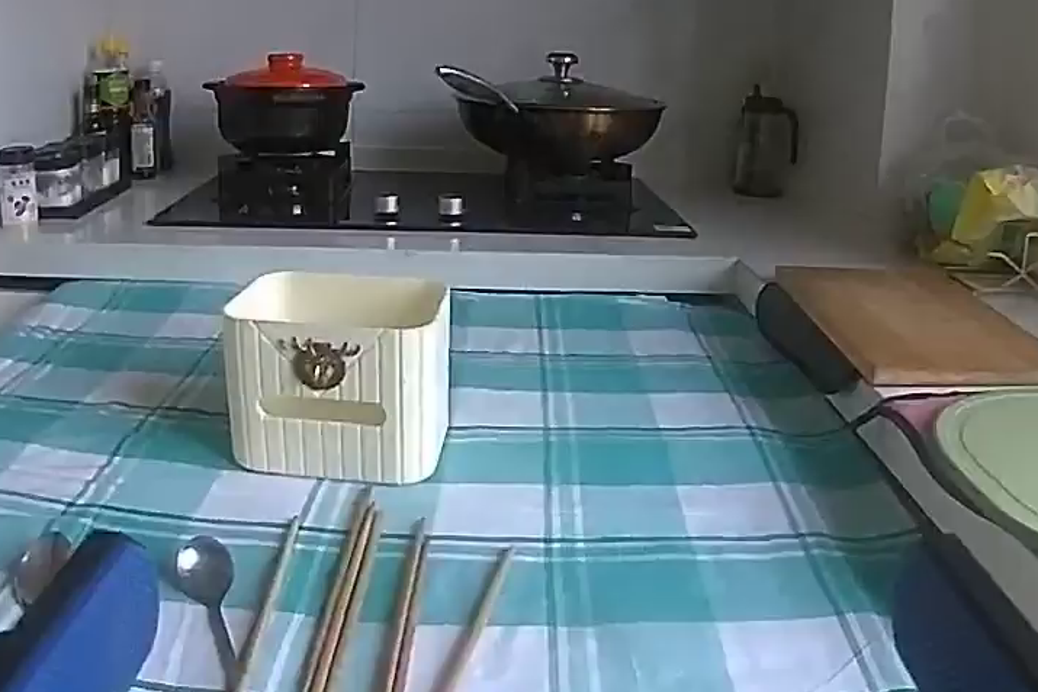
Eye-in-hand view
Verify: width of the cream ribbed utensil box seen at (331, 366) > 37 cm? No.
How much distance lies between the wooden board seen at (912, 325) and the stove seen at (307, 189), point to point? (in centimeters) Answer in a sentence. A string stretched from the wooden board seen at (912, 325) to the stove seen at (307, 189) would measure 91 cm.
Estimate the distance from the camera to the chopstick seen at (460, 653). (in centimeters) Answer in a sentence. The distance between the camera and the chopstick seen at (460, 653) comes out to 48 cm.
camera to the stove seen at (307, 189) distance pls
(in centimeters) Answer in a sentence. The distance between the lens and the stove seen at (307, 189) is 134 cm.
